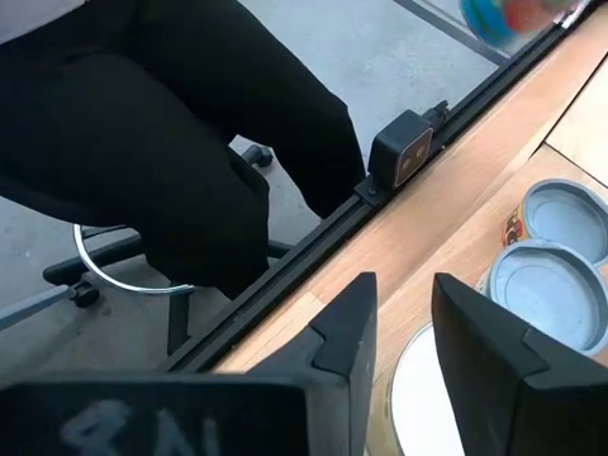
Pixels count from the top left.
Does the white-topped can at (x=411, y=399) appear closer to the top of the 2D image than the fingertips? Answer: no
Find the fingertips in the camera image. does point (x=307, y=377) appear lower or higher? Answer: lower
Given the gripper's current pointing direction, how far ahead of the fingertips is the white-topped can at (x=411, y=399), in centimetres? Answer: 1.0
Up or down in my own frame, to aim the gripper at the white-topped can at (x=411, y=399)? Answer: down
